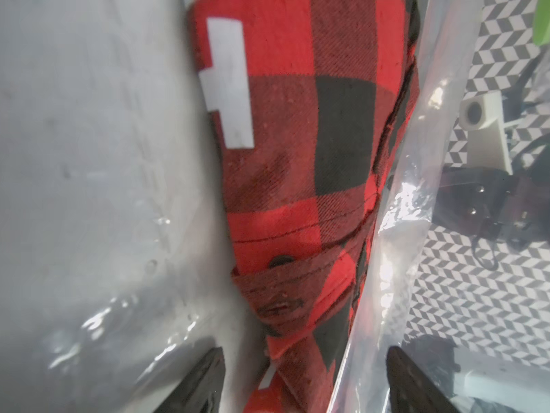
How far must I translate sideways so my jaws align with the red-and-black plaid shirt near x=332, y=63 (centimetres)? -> Something like 1.6 centimetres right.
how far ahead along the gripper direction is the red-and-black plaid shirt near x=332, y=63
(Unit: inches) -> Something like 0.9 inches.
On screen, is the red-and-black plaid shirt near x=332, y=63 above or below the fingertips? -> In the image, the red-and-black plaid shirt near x=332, y=63 is above the fingertips.
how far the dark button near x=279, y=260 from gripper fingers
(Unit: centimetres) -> I'd put it at 3.6 centimetres.
